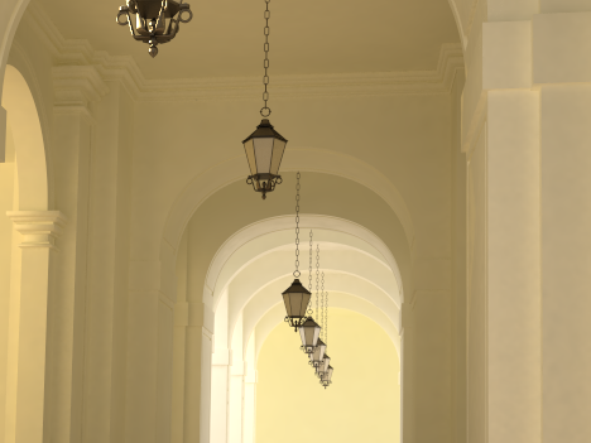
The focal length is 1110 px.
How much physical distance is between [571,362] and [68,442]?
27.5 ft

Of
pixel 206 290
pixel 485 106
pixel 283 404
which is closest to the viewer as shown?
pixel 485 106

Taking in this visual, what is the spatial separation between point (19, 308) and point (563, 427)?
8.91 m

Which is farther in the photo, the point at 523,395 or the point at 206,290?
the point at 206,290

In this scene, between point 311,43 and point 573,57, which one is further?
point 311,43

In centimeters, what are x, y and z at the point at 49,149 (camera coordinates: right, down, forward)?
(-310, -91, 1390)

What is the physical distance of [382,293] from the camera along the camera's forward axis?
3293 cm

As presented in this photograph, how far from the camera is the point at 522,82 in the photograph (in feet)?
23.2

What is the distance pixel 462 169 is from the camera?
14.7 meters

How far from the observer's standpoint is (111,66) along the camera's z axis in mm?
15161

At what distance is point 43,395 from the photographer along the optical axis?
1329 cm

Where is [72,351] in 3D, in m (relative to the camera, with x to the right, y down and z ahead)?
(-2.82, 1.64, 13.74)

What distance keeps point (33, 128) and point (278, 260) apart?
16.3m

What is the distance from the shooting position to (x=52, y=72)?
14324 millimetres

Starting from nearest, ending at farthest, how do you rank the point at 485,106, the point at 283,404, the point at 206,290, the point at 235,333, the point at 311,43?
1. the point at 485,106
2. the point at 311,43
3. the point at 206,290
4. the point at 235,333
5. the point at 283,404

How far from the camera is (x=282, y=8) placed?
13.6 meters

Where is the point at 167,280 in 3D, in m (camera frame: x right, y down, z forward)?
(-1.88, 0.87, 16.20)

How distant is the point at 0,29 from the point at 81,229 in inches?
234

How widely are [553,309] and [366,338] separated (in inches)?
1395

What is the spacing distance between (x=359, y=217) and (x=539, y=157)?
13.3 m

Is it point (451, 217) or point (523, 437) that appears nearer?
point (523, 437)

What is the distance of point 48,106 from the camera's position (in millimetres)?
14125

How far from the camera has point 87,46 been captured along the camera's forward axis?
47.8 feet
